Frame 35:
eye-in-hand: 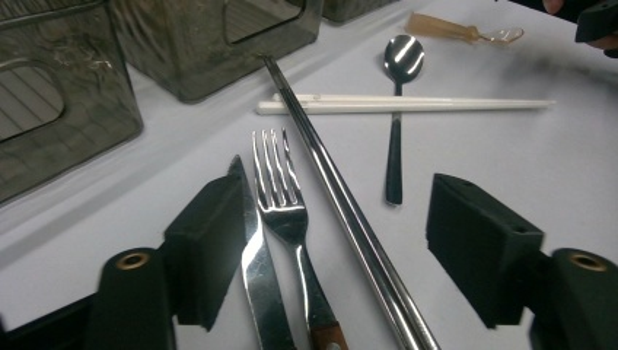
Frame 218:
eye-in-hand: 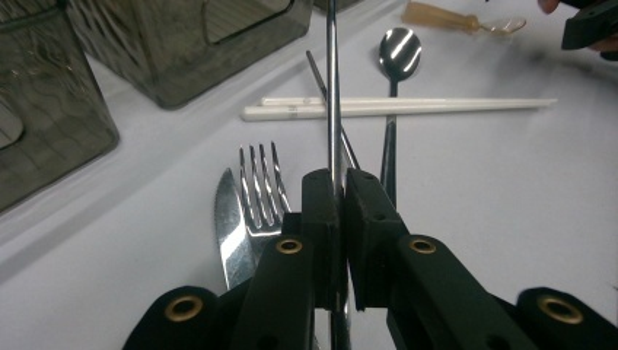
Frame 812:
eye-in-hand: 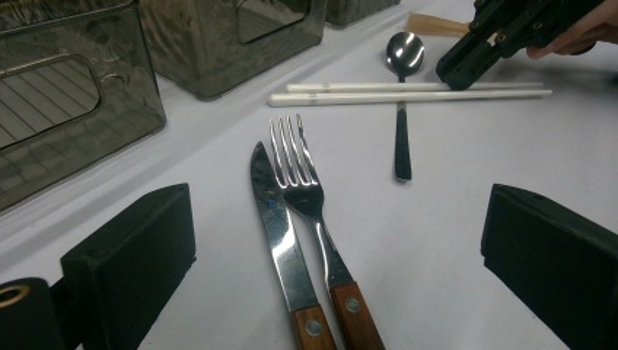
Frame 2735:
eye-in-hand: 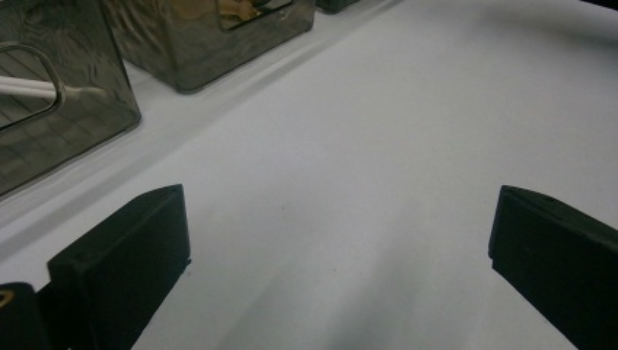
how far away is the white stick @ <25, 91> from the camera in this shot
In this image, the depth of the white stick @ <25, 91> is roughly 0.132 m.
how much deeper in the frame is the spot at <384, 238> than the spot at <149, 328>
Relative to the spot at <149, 328>, the spot at <384, 238> is further back by 0.037 m.
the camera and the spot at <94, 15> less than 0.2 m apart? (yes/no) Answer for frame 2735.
Yes.
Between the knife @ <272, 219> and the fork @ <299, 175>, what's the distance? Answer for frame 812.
The distance separating the knife @ <272, 219> and the fork @ <299, 175> is roughly 0.036 m.
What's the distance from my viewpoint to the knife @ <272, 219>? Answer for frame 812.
The knife @ <272, 219> appears at a camera distance of 0.162 m.
